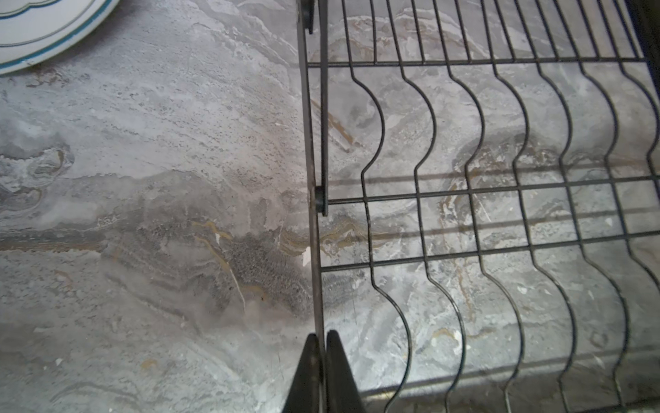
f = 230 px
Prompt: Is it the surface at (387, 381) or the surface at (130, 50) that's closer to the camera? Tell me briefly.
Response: Should be the surface at (387, 381).

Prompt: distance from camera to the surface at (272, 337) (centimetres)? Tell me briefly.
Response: Around 15 cm.

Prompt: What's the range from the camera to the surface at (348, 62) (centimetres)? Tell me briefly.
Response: 19 cm or so.

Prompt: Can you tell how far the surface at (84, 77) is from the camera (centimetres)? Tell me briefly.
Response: Looks like 17 cm.

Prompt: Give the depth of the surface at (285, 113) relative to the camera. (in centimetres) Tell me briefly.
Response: 18 cm or so.

